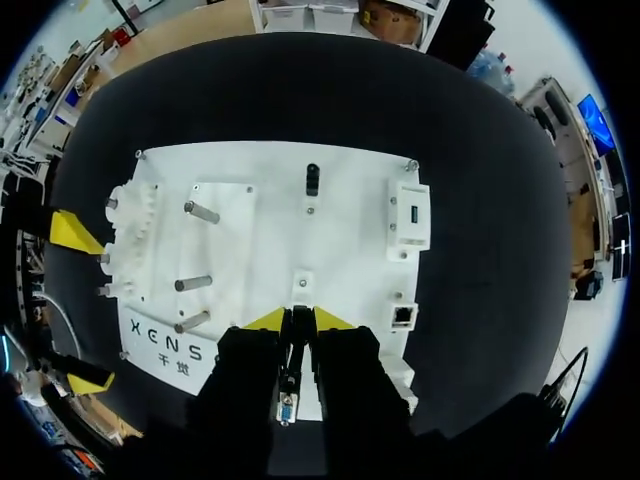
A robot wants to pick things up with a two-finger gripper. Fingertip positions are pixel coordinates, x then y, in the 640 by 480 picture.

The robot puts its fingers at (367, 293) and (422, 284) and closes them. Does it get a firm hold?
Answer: No

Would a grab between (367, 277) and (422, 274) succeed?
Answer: No

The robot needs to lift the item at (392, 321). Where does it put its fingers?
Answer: [[370, 317], [420, 313]]

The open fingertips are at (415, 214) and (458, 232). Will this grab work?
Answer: No

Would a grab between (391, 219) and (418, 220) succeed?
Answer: No

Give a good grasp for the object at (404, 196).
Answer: [[374, 216], [432, 223]]

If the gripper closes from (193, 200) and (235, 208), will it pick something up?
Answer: Yes

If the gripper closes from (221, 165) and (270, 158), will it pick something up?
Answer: No

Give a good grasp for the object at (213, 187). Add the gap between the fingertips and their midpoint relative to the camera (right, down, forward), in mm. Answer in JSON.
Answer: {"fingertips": [[181, 233], [227, 181]], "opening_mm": 55, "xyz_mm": [-81, -21, 147]}

